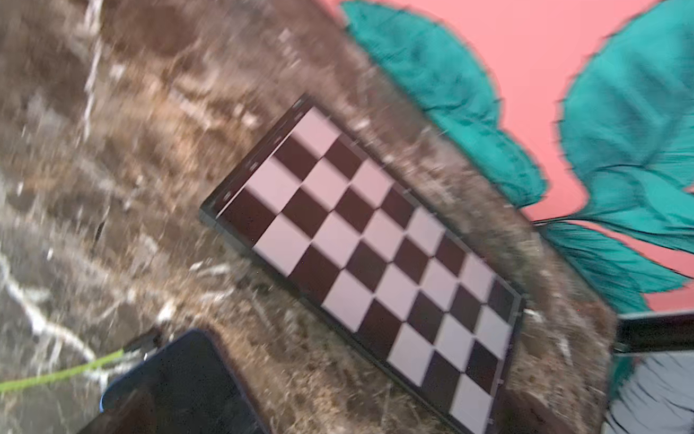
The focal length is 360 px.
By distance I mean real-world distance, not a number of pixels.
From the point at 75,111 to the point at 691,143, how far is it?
53.0 centimetres

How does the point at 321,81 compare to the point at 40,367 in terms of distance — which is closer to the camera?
the point at 40,367

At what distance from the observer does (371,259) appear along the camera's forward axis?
29.1cm

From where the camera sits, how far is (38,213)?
0.720ft

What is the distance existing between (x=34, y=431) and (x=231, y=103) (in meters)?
0.250

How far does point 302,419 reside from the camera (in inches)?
10.12

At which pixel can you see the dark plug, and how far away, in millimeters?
(145, 340), 225 millimeters

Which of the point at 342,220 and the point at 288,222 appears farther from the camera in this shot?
the point at 342,220

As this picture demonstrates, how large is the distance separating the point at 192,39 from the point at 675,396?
629 mm

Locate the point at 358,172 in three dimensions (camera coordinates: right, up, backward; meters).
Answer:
(0.008, 0.036, -0.314)

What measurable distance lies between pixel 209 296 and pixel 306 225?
8.6cm

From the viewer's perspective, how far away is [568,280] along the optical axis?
1.467 ft

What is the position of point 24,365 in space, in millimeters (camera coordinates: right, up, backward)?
(-188, -80, -195)

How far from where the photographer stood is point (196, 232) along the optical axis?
10.34 inches

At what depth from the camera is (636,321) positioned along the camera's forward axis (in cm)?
49.9

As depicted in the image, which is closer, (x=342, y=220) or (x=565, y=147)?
(x=342, y=220)

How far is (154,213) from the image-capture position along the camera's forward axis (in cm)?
25.3

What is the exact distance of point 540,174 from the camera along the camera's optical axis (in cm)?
44.5
